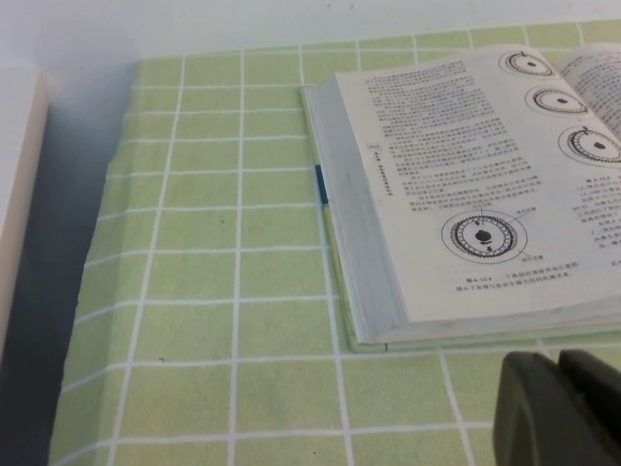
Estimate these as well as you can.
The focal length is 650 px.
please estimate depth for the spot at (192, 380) 303 mm.
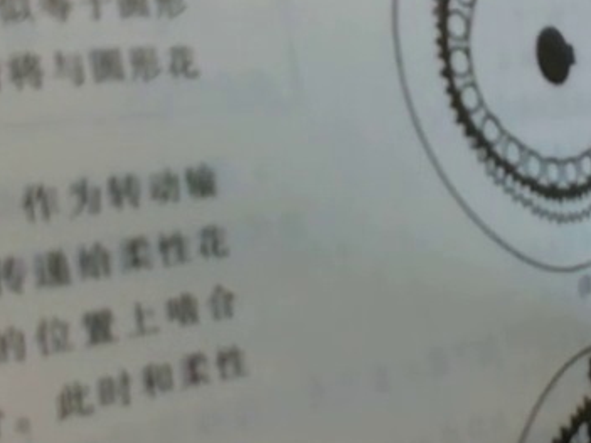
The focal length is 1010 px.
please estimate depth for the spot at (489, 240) 119 mm.
